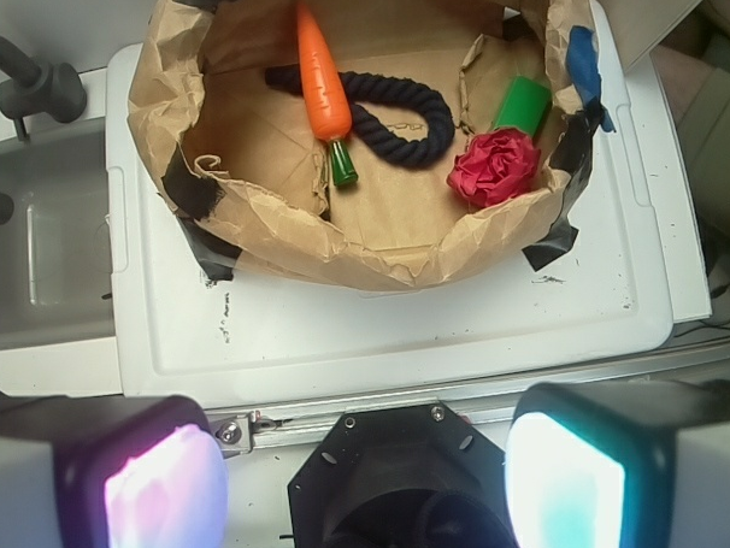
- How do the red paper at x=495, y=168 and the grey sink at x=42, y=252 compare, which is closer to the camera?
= red paper
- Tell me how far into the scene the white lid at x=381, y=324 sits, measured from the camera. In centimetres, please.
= 28.7
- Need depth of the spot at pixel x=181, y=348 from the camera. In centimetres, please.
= 28.5
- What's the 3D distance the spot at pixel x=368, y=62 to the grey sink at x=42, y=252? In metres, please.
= 0.303
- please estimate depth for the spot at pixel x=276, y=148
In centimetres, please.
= 30.0
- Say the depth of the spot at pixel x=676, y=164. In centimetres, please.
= 29.8
